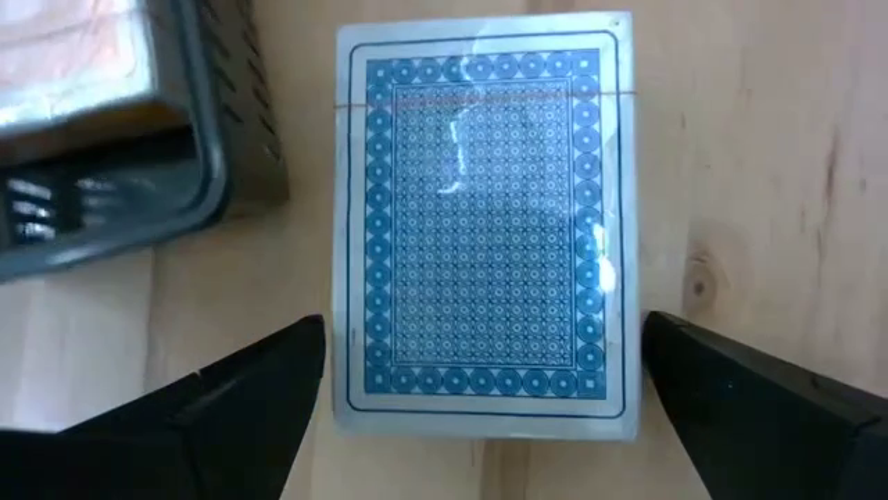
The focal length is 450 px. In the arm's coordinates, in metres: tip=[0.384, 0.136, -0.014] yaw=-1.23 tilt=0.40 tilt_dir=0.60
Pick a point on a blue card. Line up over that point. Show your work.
Blue card: pixel (486, 300)
Spot straight below the gripper: (489, 333)
Error right in the picture ≈ 0.000 m
Error up in the picture ≈ 0.009 m
Picture right, in the arm's axes = (cos(yaw), sin(yaw)) = (cos(-1.23), sin(-1.23)) = (0.334, -0.942)
Picture up, in the arm's axes = (-sin(yaw), cos(yaw)) = (0.942, 0.334)
Move = error right × picture right + error up × picture up = 0.000 × (0.334, -0.942) + 0.009 × (0.942, 0.334) = (0.008, 0.003) m
New position = tip + move = (0.384, 0.136) + (0.008, 0.003) = (0.392, 0.139) m
Length of the move = √(0.008² + 0.003²) = 0.009 m
Already lined up (within 0.02 m)? 0.009 < 0.02, so yes
